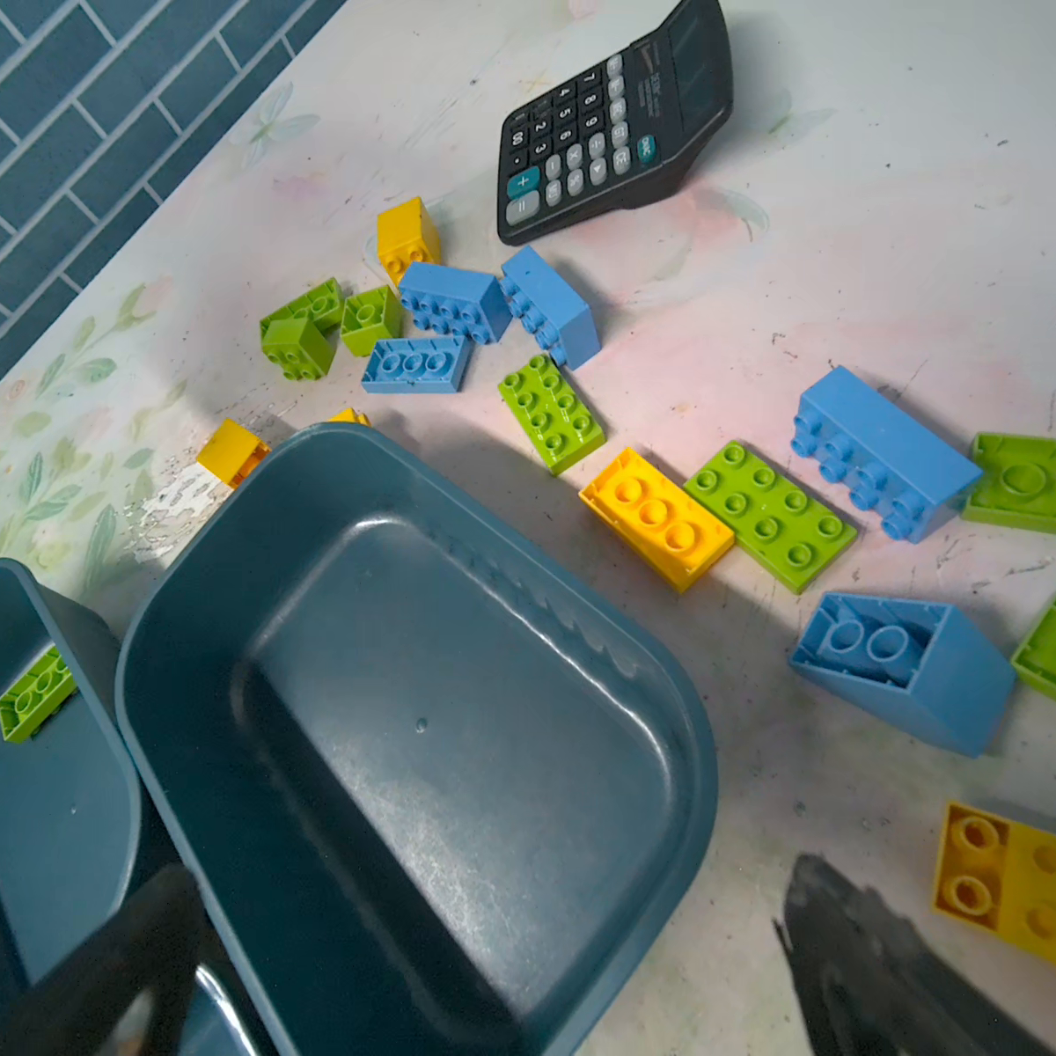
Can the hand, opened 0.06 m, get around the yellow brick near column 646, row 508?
Yes.

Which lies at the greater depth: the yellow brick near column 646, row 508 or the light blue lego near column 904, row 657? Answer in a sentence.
Of the yellow brick near column 646, row 508 and the light blue lego near column 904, row 657, the more remote from the camera is the yellow brick.

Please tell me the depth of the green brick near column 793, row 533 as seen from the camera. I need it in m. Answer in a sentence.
The green brick near column 793, row 533 appears at a camera distance of 0.242 m.

